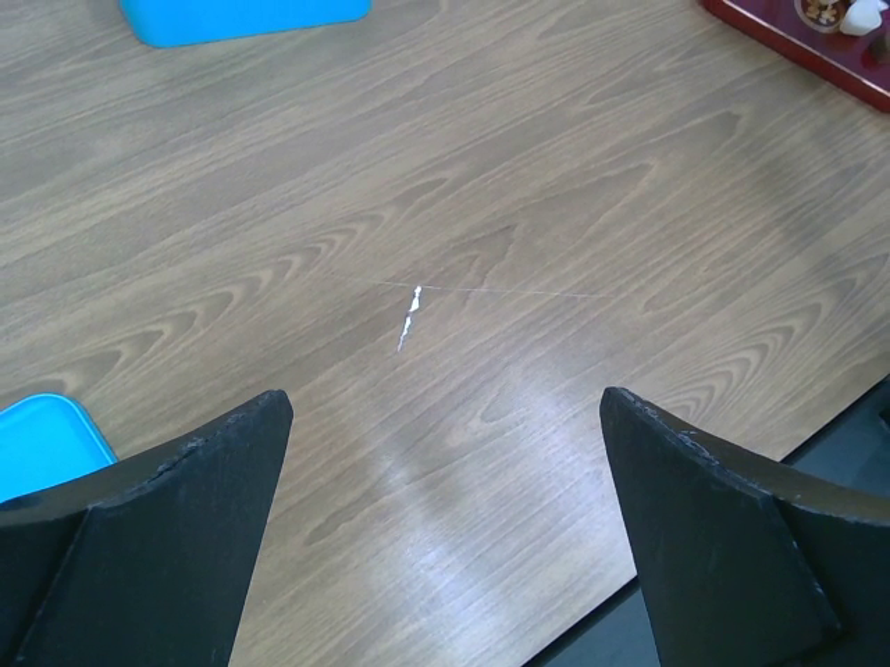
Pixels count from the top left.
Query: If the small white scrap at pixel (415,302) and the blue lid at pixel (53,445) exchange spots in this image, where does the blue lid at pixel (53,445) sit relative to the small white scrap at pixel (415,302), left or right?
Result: right
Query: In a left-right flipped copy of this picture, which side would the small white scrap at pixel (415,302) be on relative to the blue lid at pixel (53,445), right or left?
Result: left
